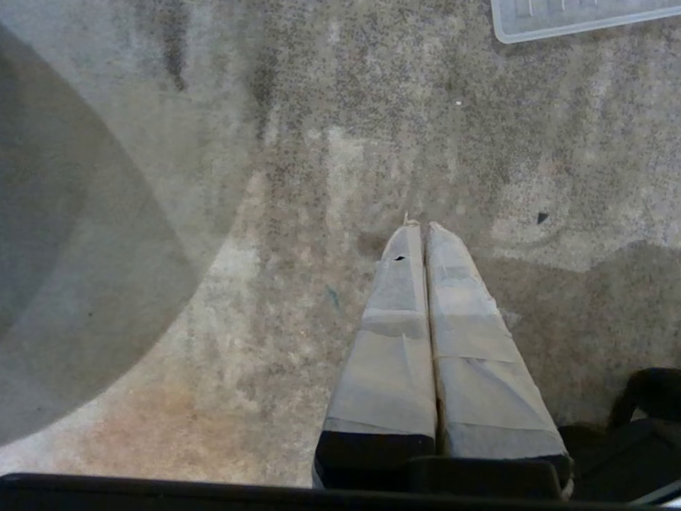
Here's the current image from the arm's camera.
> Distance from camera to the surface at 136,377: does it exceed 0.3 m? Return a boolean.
true
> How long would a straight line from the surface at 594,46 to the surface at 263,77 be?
0.353 m
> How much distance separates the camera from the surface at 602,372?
0.521 m
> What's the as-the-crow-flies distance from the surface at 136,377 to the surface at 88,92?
0.331 m
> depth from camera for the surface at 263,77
0.499 m
